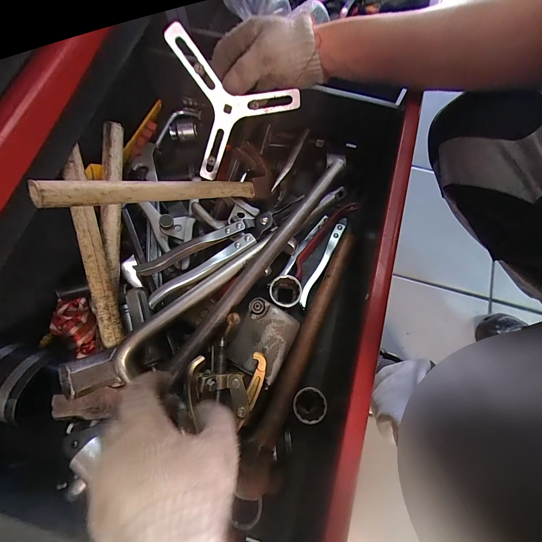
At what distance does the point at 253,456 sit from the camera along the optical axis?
0.307 meters

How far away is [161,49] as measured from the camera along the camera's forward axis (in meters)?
0.396

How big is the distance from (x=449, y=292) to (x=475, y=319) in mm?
77

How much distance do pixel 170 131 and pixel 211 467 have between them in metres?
0.475

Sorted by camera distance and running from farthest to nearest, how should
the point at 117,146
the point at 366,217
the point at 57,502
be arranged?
the point at 366,217, the point at 117,146, the point at 57,502

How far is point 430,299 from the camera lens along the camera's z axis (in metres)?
0.631

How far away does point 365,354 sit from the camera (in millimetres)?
267

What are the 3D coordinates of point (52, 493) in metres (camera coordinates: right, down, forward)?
(-0.235, 0.240, 0.296)

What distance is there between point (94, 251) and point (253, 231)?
7.75 inches

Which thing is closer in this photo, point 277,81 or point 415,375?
point 415,375

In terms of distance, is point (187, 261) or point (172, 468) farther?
point (187, 261)

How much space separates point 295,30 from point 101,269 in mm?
366

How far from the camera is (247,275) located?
1.111ft

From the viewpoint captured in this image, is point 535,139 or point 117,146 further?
point 117,146

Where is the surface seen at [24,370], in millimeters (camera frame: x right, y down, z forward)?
(-274, 111, 306)

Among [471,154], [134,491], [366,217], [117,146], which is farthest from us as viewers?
[366,217]

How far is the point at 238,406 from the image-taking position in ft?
1.005

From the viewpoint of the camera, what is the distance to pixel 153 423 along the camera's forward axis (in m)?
0.207

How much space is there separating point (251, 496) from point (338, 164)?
410 millimetres

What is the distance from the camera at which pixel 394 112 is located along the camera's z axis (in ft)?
1.353

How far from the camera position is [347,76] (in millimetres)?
387

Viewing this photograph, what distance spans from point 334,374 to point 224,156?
353 mm

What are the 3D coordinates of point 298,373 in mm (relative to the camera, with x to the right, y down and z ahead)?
(34, 124, 331)
